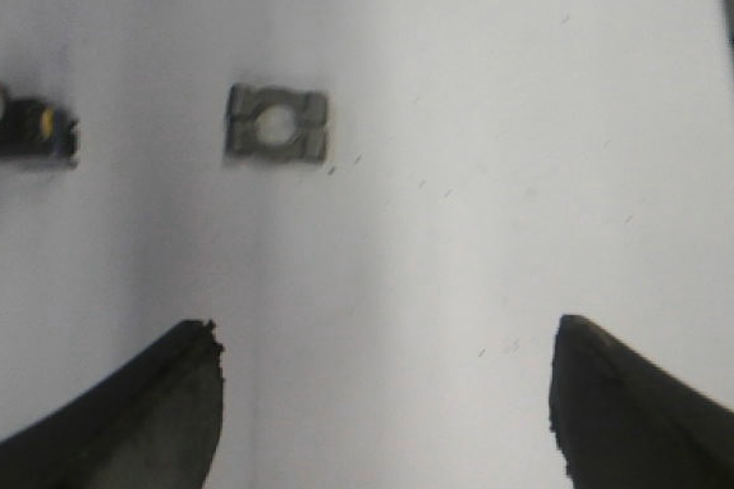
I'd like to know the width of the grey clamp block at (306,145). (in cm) 5.2 cm
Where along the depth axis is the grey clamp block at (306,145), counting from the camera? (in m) 0.322 m
